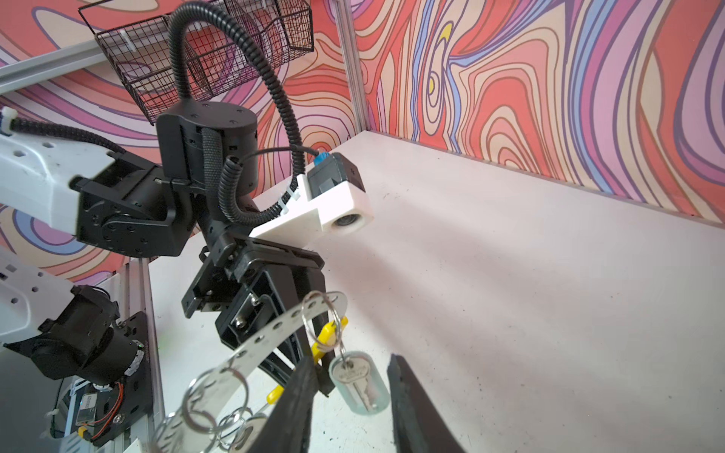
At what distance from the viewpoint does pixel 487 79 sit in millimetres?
520

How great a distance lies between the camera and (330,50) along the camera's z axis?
730 millimetres

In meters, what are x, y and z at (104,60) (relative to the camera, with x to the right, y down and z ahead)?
(-0.445, -0.283, 0.463)

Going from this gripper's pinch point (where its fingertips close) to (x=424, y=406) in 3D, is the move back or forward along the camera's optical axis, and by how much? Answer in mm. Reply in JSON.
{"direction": "back", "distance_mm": 27}

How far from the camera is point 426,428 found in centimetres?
6.1

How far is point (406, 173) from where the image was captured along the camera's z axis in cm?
61.7

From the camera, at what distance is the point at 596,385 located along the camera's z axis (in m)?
0.259

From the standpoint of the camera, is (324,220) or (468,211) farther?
(468,211)

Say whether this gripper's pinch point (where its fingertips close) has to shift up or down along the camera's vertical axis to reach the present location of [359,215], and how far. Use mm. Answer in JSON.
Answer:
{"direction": "up", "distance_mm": 57}

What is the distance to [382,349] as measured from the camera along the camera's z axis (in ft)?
1.094

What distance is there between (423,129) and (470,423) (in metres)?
0.632

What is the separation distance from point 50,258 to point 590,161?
1.078 metres

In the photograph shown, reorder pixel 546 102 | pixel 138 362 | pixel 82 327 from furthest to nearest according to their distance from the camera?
pixel 546 102, pixel 138 362, pixel 82 327

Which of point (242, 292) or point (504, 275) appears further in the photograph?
point (504, 275)

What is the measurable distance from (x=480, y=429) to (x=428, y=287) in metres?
0.165

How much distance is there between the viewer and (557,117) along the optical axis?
0.458 meters

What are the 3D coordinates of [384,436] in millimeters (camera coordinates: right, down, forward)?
(39, 211, 270)

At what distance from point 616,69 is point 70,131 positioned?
67.7 cm

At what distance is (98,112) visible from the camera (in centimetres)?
50.3

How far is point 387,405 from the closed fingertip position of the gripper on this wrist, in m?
0.045

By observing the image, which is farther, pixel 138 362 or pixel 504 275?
pixel 138 362

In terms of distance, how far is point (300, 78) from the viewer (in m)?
0.711

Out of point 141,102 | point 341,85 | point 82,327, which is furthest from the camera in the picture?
point 341,85

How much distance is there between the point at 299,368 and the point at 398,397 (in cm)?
3.3

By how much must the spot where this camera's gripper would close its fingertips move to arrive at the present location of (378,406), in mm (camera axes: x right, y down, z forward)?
(16, 30, 26)

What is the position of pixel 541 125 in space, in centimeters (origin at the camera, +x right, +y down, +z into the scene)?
(37.0, -17.9, 48.2)

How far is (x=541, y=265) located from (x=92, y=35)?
83.2 centimetres
